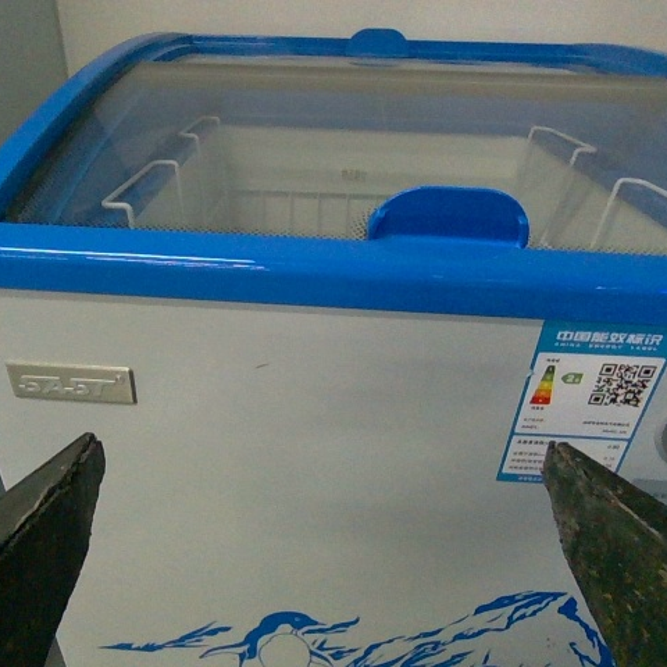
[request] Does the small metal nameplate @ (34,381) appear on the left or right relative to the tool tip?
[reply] left
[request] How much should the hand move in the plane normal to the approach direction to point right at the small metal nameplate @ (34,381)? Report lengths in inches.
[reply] 5.4 left / 3.8 down
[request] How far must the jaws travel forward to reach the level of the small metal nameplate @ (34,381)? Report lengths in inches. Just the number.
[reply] 6.6
